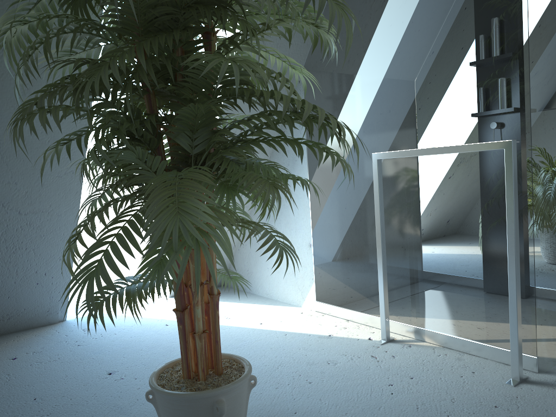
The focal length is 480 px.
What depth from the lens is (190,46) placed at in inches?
49.8

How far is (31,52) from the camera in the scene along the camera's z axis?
1186 mm

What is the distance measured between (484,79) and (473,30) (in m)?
0.20

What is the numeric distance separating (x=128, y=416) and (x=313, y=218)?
1.42 meters

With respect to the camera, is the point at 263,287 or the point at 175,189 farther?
the point at 263,287

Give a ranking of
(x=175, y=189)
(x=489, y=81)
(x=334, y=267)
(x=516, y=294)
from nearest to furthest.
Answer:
(x=175, y=189) → (x=516, y=294) → (x=489, y=81) → (x=334, y=267)

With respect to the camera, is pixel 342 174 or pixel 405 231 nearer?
pixel 405 231

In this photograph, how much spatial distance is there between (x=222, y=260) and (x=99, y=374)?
1473 millimetres

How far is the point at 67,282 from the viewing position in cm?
270

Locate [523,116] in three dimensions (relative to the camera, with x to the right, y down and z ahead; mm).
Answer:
(885, -332, 1739)

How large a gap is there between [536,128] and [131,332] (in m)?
2.48

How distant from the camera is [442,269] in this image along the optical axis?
2066 mm

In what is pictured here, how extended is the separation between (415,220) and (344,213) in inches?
17.4

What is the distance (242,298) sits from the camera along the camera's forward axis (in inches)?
124

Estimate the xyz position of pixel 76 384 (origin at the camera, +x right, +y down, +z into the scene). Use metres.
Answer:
(-0.82, 0.71, 1.95)

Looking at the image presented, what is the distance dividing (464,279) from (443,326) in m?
0.25

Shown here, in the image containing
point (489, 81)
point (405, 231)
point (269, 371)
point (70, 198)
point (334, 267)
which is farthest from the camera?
point (334, 267)

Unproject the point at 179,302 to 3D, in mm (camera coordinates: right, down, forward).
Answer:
(-267, 253, 1303)

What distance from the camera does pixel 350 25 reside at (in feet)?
3.27

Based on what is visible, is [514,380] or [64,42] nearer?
[64,42]

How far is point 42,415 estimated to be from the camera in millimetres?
1704

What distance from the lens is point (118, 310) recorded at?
304cm

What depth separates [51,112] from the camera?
101cm
